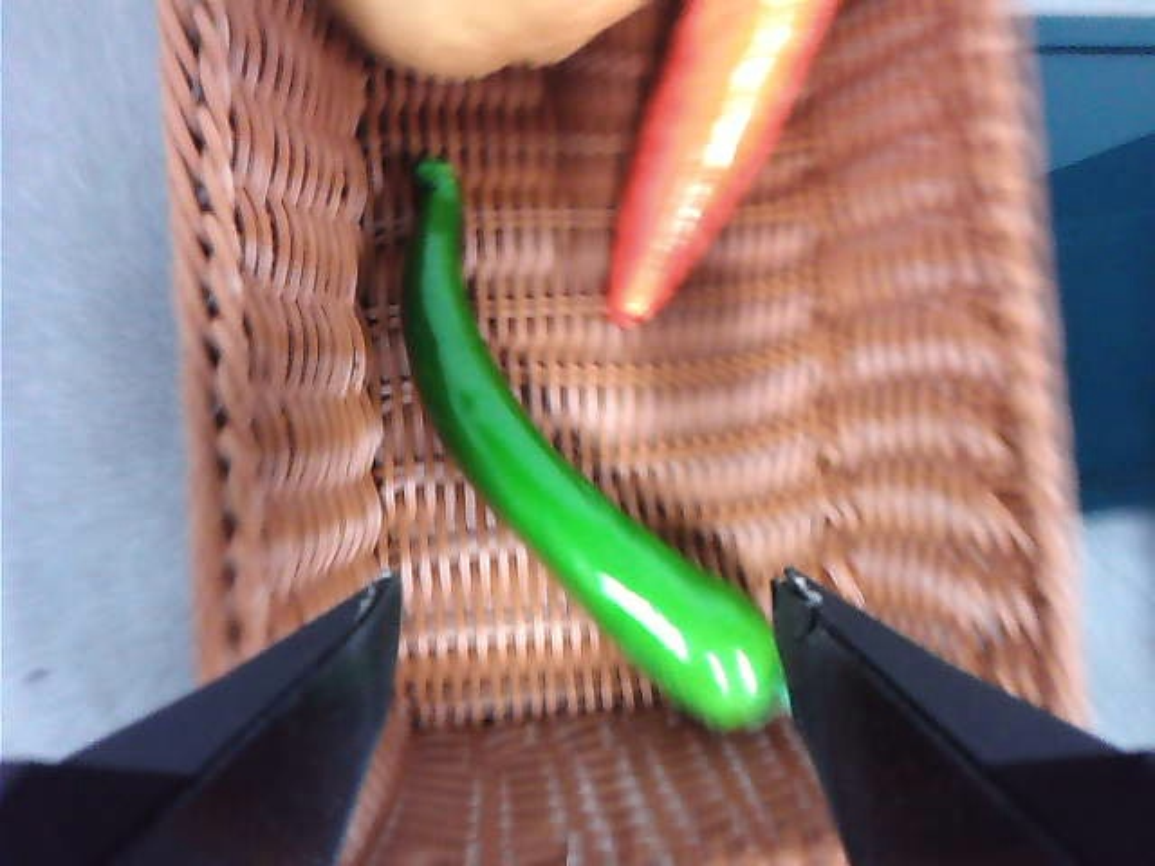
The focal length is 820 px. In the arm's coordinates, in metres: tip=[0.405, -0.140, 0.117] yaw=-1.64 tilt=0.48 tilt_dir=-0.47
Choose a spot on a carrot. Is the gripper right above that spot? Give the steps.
Carrot: at (713, 152)
Going straight down, the gripper lands at: (535, 567)
Gap right in the image ≈ 0.045 m
Gap up in the image ≈ 0.104 m
Image right, in the arm's axes = (cos(yaw), sin(yaw)) = (cos(-1.64), sin(-1.64)) = (-0.069, -0.998)
Image up, in the arm's axes = (-sin(yaw), cos(yaw)) = (0.998, -0.069)
Move = gap right × image right + gap up × image up = 0.045 × (-0.069, -0.998) + 0.104 × (0.998, -0.069) = (0.101, -0.052) m
Goal = tip + move = (0.405, -0.140) + (0.101, -0.052) = (0.506, -0.192) m
Length of the move = √(0.101² + (-0.052)²) = 0.114 m
Lined up (within 0.02 m)? 0.114 ≥ 0.02, so no
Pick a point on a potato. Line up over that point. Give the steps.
Potato: at (479, 27)
Going straight down, the gripper lands at: (535, 567)
Gap right in the image ≈ -0.015 m
Gap up in the image ≈ 0.123 m
Image right, in the arm's axes = (cos(yaw), sin(yaw)) = (cos(-1.64), sin(-1.64)) = (-0.069, -0.998)
Image up, in the arm's axes = (-sin(yaw), cos(yaw)) = (0.998, -0.069)
Move = gap right × image right + gap up × image up = -0.015 × (-0.069, -0.998) + 0.123 × (0.998, -0.069) = (0.124, 0.006) m
Goal = tip + move = (0.405, -0.140) + (0.124, 0.006) = (0.529, -0.134) m
Length of the move = √(0.124² + 0.006²) = 0.124 m
Already lined up (within 0.02 m)? 0.124 ≥ 0.02, so no
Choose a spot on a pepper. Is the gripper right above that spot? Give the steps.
Pepper: at (562, 497)
Going straight down, the gripper lands at: (535, 567)
Gap right in the image ≈ 0.006 m
Gap up in the image ≈ 0.017 m
Image right, in the arm's axes = (cos(yaw), sin(yaw)) = (cos(-1.64), sin(-1.64)) = (-0.069, -0.998)
Image up, in the arm's axes = (-sin(yaw), cos(yaw)) = (0.998, -0.069)
Move = gap right × image right + gap up × image up = 0.006 × (-0.069, -0.998) + 0.017 × (0.998, -0.069) = (0.017, -0.007) m
Goal = tip + move = (0.405, -0.140) + (0.017, -0.007) = (0.422, -0.147) m
Length of the move = √(0.017² + (-0.007)²) = 0.018 m
Lined up (within 0.02 m)? 0.018 < 0.02, so yes
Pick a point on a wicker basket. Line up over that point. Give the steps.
Wicker basket: at (273, 453)
Going straight down, the gripper lands at: (535, 567)
Gap right in the image ≈ -0.056 m
Gap up in the image ≈ 0.026 m
Image right, in the arm's axes = (cos(yaw), sin(yaw)) = (cos(-1.64), sin(-1.64)) = (-0.069, -0.998)
Image up, in the arm's axes = (-sin(yaw), cos(yaw)) = (0.998, -0.069)
Move = gap right × image right + gap up × image up = -0.056 × (-0.069, -0.998) + 0.026 × (0.998, -0.069) = (0.030, 0.054) m
Goal = tip + move = (0.405, -0.140) + (0.030, 0.054) = (0.435, -0.086) m
Length of the move = √(0.030² + 0.054²) = 0.062 m
Already lined up (within 0.02 m)? 0.062 ≥ 0.02, so no
